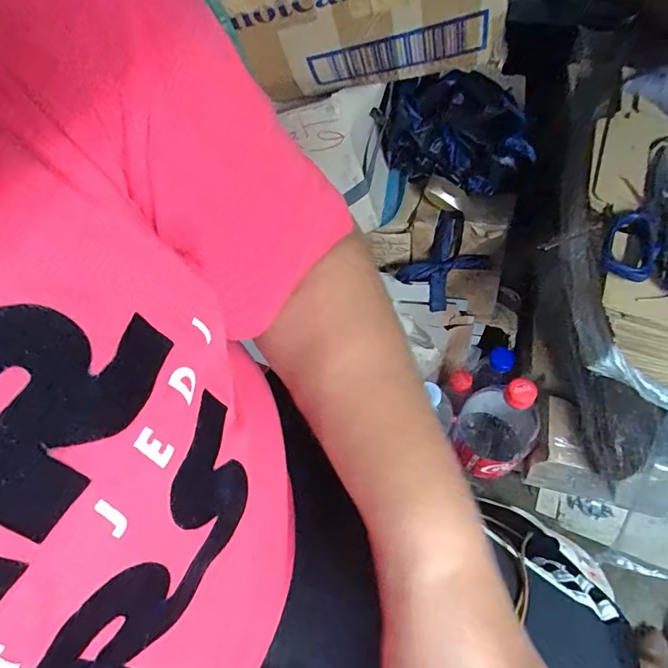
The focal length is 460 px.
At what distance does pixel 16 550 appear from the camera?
0.122 m

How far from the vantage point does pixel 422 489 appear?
0.665ft

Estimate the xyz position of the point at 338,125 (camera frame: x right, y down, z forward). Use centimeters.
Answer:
(0.4, -19.5, 43.3)

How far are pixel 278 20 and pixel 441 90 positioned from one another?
0.195 meters

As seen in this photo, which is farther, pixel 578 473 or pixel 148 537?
pixel 578 473

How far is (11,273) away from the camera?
0.413 feet

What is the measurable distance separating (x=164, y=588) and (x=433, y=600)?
0.102 m

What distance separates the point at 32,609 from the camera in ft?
0.408

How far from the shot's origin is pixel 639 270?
1.163ft

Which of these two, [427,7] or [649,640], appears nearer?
[427,7]

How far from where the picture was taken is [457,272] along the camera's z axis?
1.863 ft

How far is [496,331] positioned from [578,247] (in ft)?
0.769

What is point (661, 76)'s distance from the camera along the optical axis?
0.470 metres

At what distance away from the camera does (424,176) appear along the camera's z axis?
0.572 meters

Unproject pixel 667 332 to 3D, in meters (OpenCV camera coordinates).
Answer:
(0.249, -0.001, 0.345)

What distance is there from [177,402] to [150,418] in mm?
11

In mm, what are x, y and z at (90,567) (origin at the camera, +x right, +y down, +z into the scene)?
(-71, 68, 135)

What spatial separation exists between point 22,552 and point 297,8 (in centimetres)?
41.6

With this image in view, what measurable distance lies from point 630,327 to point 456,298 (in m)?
0.270

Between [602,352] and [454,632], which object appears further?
[602,352]

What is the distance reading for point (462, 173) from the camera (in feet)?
1.805

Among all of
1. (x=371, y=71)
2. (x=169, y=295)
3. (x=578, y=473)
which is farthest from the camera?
(x=578, y=473)

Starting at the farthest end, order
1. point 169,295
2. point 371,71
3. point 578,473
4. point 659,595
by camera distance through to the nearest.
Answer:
point 659,595 → point 578,473 → point 371,71 → point 169,295
